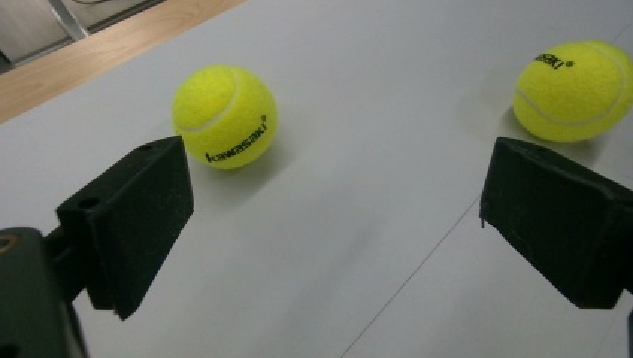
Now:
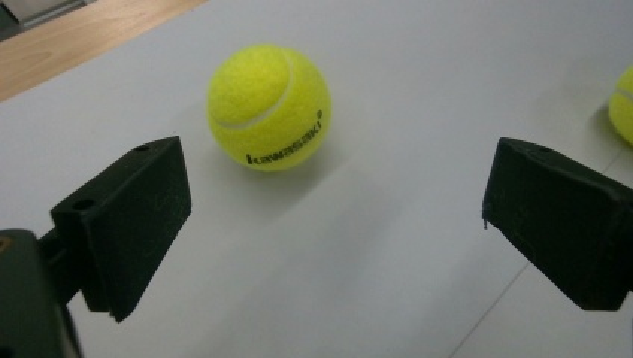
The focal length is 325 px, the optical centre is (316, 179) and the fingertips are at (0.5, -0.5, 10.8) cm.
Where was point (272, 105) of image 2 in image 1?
[222, 110]
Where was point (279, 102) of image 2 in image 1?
[228, 108]
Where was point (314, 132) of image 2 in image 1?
[260, 132]
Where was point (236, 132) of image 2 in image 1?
[194, 133]
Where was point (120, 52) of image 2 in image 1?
[103, 80]
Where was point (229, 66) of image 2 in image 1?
[187, 82]
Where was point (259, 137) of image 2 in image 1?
[213, 138]
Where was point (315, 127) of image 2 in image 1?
[261, 128]
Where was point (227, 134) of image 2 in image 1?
[187, 136]
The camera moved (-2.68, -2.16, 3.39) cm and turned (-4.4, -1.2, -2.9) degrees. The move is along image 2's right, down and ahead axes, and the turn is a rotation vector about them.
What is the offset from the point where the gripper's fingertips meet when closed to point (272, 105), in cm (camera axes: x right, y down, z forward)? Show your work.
In image 1: (222, 110)
Lens distortion: small
Without the rotation = (222, 110) rotated by (4.4, 1.2, 2.9) degrees = (232, 79)
Shift in x = 232 - 272 = -40 px
Pixels from centre = 232 - 316 = -84 px
Depth = (focal length × move right - pixels from centre × move ahead) / shift = (325 × (-2.68) - (-84) × 3.39) / (-40) = (-871 - (-284.76)) / (-40) = -586.24 / (-40) = 14.7 cm
Right of the camera = (x - centre x) × depth / focal length = (272 - 316) × 14.7 / 325 = -2.0 cm
Down from the camera = (y - centre y) × depth / focal length = (105 - 179) × 14.7 / 325 = -3.3 cm
From the fingertips = (right, down, depth) - fingertips = (-2.0, -3.3, 14.7) - (0.5, -0.5, 10.8) = (-2.5, -2.8, 3.9) cm
Between the fingers? no
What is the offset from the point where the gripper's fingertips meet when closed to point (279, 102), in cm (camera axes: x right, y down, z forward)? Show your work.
In image 1: (228, 108)
Lens distortion: small
Without the rotation = (228, 108) rotated by (4.4, 1.2, 2.9) degrees = (238, 78)
Shift in x = 238 - 279 = -41 px
Pixels from centre = 238 - 316 = -78 px
Depth = (focal length × move right - pixels from centre × move ahead) / shift = (325 × (-2.68) - (-78) × 3.39) / (-41) = (-871 - (-264.42)) / (-41) = -606.58 / (-41) = 14.8 cm
Right of the camera = (x - centre x) × depth / focal length = (279 - 316) × 14.8 / 325 = -1.7 cm
Down from the camera = (y - centre y) × depth / focal length = (102 - 179) × 14.8 / 325 = -3.5 cm
From the fingertips = (right, down, depth) - fingertips = (-1.7, -3.5, 14.8) - (0.5, -0.5, 10.8) = (-2.2, -3.0, 4.0) cm
Between the fingers? no
